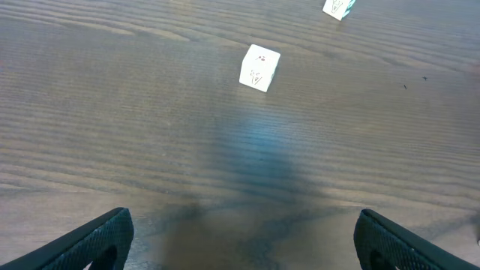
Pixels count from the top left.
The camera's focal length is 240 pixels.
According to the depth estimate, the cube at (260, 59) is 231 millimeters from the camera.
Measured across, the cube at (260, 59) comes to 32 millimeters.
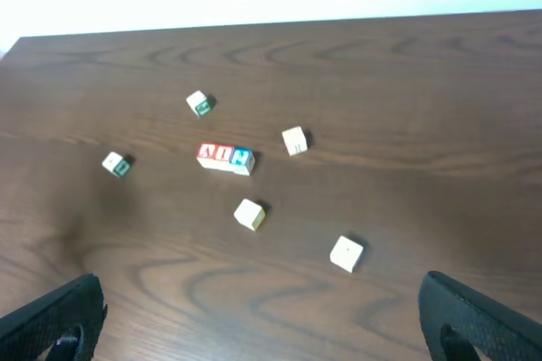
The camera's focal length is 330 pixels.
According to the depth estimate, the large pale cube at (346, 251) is 407 millimeters from the camera.
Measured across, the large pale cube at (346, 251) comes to 33 millimeters.
